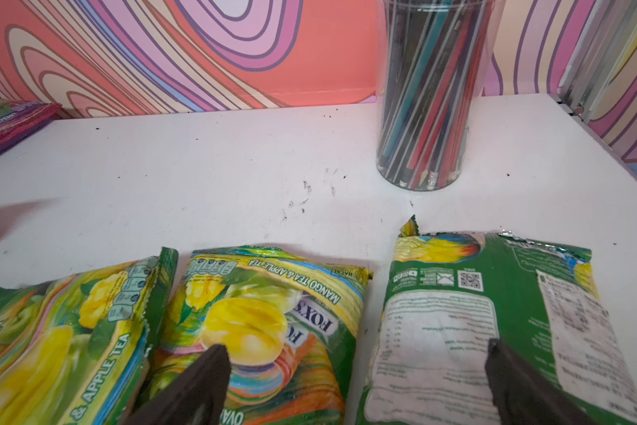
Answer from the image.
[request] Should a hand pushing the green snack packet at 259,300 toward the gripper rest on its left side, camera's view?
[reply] Yes.
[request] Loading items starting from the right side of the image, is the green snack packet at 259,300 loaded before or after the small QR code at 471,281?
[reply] After.
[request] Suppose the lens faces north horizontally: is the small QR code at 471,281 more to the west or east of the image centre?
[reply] East.
